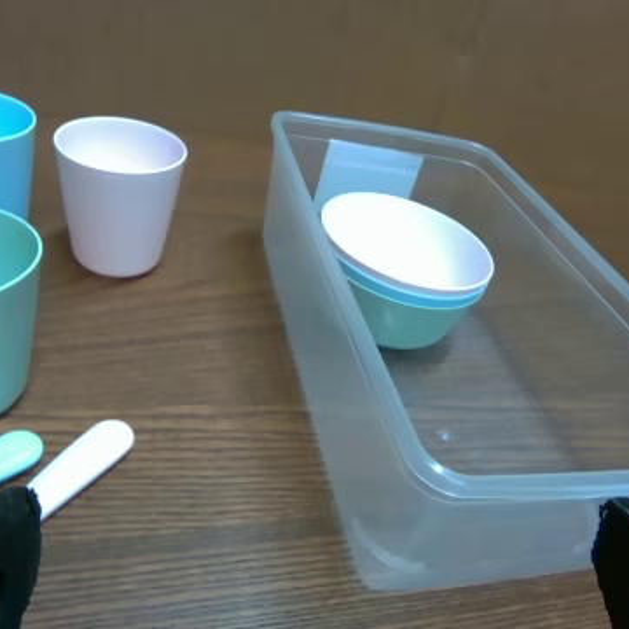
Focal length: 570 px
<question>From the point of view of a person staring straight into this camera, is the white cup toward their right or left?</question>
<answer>right</answer>
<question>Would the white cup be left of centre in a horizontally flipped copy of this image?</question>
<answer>no</answer>
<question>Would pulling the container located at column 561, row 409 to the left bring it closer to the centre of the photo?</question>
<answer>yes</answer>
